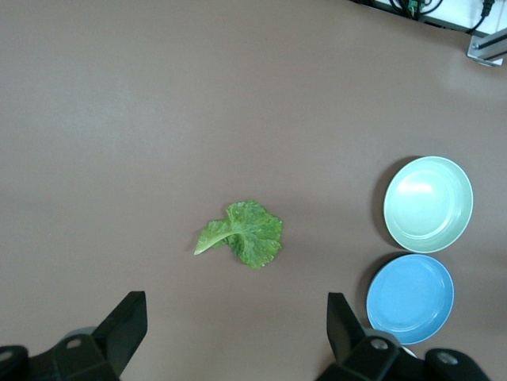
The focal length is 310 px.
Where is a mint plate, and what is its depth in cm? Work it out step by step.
Pixel: (428, 203)
Edge pixels: (428, 156), (428, 252)
Size in the image = 252 − 156 = 96 px
Physical size ≈ 20.0 cm
Depth = focal length × physical size ÷ size in the image = 310 × 20.0 ÷ 96 = 64.6 cm
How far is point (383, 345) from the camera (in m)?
0.103
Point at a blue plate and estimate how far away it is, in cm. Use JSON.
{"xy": [409, 298], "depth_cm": 65.7}
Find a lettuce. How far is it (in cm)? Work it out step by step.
Pixel: (242, 240)
Edge pixels: (208, 223), (280, 241)
Size in the image = √((280 − 208)² + (241 − 223)²) = 74 px
Physical size ≈ 14.4 cm
Depth = focal length × physical size ÷ size in the image = 310 × 14.4 ÷ 74 = 60.3 cm
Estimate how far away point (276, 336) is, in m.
0.636
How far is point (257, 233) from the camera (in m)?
0.589
